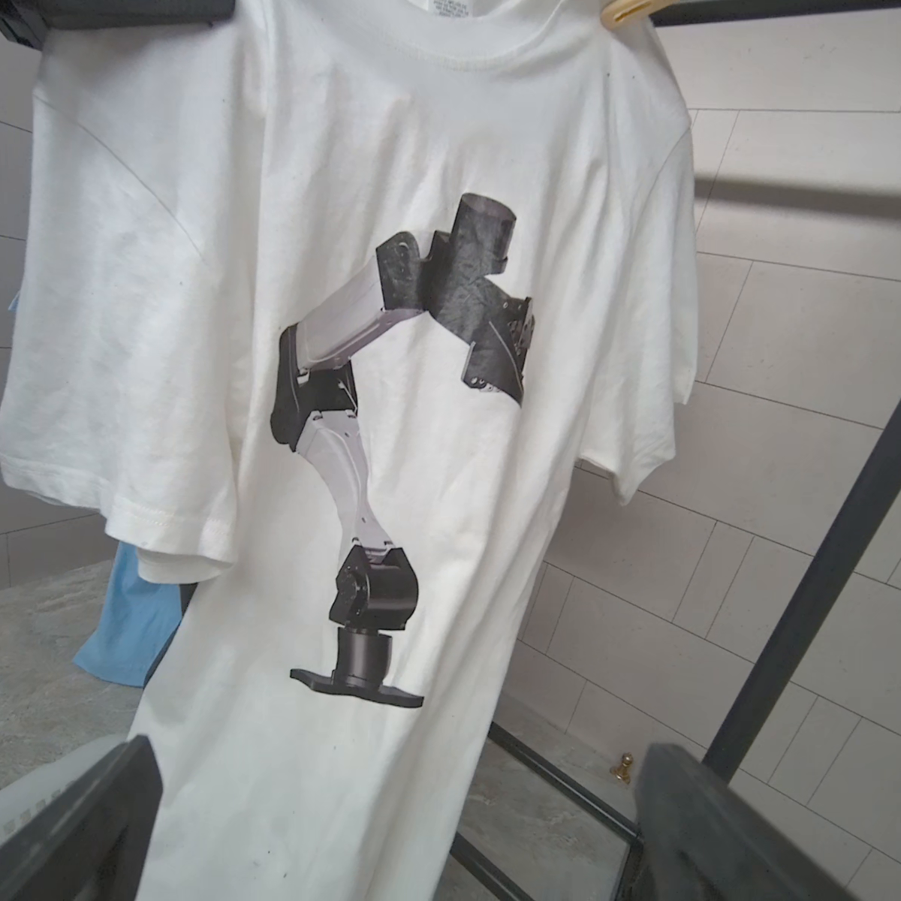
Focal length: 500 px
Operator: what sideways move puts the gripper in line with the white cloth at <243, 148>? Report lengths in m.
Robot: left: 0.081 m
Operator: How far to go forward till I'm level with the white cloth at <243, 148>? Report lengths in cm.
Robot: approximately 24.2 cm
